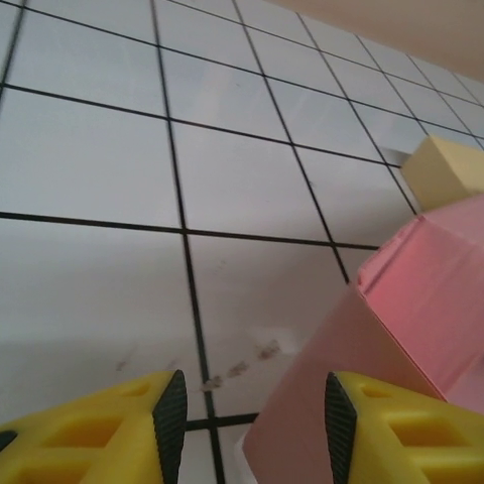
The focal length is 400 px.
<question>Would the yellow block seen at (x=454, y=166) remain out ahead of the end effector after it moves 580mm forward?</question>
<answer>No</answer>
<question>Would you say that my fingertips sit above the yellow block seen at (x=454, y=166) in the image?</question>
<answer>No</answer>
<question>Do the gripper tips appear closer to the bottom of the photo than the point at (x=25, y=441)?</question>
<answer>No</answer>
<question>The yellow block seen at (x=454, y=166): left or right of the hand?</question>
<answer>right</answer>
